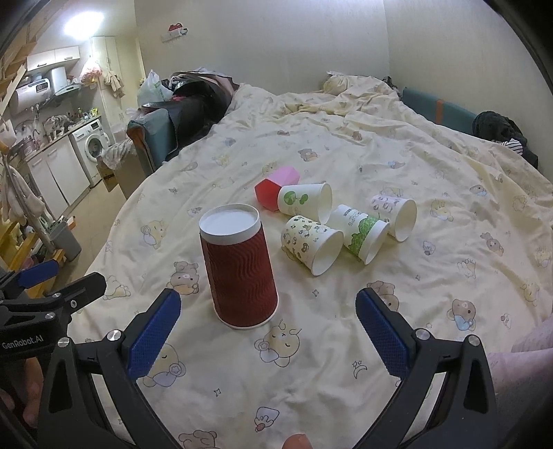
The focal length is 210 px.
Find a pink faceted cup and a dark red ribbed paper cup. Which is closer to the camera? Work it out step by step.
Pink faceted cup: pixel (275, 187), depth ≈ 37.9 cm
Dark red ribbed paper cup: pixel (239, 273), depth ≈ 19.4 cm
Depths: 19.4 < 37.9
Answer: dark red ribbed paper cup
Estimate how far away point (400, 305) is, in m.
0.226
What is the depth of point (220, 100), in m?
1.039
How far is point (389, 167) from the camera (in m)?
0.471
